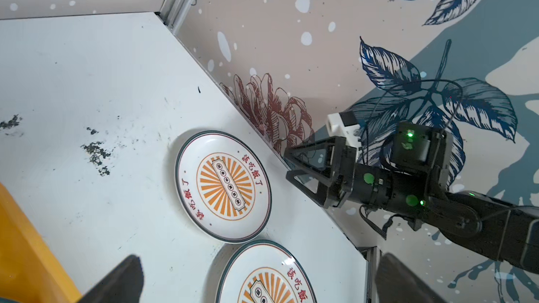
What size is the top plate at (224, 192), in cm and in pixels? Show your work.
Physical span ≈ 18.0 cm
Opposite edges: (203, 132), (243, 241)
Apparent span = √((243 − 203)² + (241 − 132)²) = 116 px
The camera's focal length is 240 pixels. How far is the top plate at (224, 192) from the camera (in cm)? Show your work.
Distance from the camera = focal length × physical span ÷ apparent span = 240 × 18.0 ÷ 116 = 37.2 cm
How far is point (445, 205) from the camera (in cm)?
29.2
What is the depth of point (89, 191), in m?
0.285
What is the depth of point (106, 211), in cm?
28.5
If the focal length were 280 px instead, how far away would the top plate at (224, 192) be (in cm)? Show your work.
Distance from the camera = focal length × physical span ÷ apparent span = 280 × 18.0 ÷ 116 = 43.4 cm
